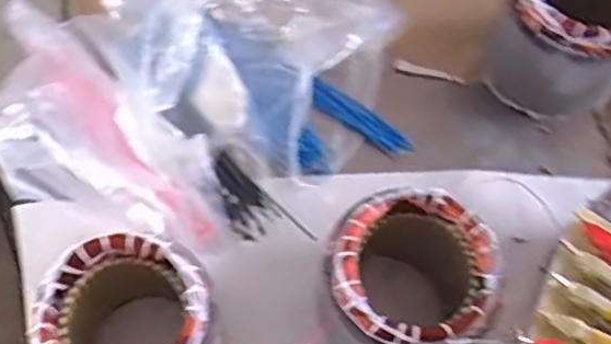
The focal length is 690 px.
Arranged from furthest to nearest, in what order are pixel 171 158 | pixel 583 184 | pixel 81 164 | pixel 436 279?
pixel 583 184 → pixel 436 279 → pixel 171 158 → pixel 81 164

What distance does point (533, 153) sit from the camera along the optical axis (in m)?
0.84

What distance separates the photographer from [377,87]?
841 mm

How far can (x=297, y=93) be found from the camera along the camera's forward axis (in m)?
0.68

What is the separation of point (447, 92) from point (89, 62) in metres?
0.43

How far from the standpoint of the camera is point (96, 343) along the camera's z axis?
707 millimetres

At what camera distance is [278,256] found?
73.6cm

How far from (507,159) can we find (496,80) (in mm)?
95

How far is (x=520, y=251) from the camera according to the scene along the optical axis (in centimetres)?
78.2

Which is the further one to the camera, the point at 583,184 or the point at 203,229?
the point at 583,184

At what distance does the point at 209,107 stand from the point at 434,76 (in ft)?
0.93

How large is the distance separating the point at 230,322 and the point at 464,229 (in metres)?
0.25

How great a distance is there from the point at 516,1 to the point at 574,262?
1.027 ft

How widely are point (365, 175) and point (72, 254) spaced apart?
0.35 meters

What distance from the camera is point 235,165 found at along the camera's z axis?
0.78 metres

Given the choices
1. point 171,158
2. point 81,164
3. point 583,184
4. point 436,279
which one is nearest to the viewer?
point 81,164

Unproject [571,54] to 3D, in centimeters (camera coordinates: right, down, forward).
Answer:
(27.4, -12.1, 73.9)

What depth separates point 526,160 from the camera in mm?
842

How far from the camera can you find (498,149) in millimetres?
842

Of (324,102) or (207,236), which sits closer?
(207,236)

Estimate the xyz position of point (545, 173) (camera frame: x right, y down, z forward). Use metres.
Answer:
(0.281, 0.003, 0.830)

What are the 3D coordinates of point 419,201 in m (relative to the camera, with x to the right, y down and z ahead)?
(0.101, 0.026, 0.623)

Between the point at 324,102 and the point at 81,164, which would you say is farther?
the point at 324,102
